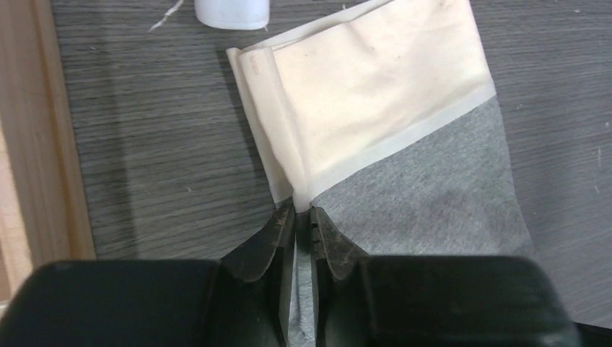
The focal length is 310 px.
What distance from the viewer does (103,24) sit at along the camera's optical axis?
128 millimetres

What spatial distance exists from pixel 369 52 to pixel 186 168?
0.361ft

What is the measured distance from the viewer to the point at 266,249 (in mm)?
92

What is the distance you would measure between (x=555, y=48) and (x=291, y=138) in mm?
197

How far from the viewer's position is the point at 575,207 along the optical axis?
243mm

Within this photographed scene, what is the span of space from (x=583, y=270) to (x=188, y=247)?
31.2cm

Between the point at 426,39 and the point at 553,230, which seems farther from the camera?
the point at 553,230

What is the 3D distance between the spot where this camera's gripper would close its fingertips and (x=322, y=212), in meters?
0.019

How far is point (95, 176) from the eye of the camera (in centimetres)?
13.6

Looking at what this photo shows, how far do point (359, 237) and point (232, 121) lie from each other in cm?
9.5

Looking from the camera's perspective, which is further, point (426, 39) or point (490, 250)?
point (490, 250)

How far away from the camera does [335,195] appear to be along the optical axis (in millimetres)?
171

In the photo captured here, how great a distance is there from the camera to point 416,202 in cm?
18.7

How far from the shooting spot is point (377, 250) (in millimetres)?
185

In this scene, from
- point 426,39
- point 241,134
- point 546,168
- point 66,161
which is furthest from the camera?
point 546,168

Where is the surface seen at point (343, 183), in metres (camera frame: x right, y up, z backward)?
(0.020, -0.005, -0.171)

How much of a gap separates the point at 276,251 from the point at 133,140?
92 millimetres

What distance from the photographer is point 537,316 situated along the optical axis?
3.1 centimetres

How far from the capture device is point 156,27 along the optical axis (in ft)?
0.442

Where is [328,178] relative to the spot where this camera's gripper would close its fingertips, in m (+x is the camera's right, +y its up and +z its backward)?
(0.014, 0.016, -0.018)

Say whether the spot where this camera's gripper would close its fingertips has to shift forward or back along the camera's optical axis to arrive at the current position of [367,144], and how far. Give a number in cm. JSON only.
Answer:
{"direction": "forward", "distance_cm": 2.2}

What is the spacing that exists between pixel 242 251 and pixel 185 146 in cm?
7.7

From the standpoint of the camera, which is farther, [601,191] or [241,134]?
[601,191]

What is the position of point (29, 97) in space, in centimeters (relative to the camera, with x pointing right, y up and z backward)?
(-9.0, 2.5, -10.0)

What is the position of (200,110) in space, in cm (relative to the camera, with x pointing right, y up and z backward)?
(-4.9, 3.0, -14.6)

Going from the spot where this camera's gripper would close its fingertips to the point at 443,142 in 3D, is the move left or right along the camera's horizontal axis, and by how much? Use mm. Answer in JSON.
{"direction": "right", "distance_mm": 85}

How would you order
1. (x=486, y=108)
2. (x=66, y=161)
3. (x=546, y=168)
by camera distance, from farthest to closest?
(x=546, y=168) > (x=486, y=108) > (x=66, y=161)
